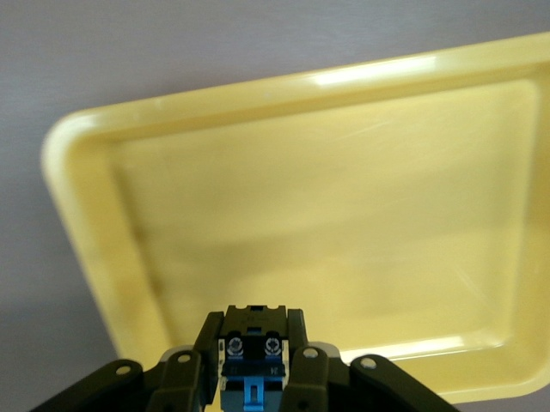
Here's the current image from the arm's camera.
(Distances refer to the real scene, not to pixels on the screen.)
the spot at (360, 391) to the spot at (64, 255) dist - 23.6 centimeters.
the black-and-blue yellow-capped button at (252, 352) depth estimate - 13.8 centimeters.
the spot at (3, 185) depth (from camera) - 22.9 centimeters.
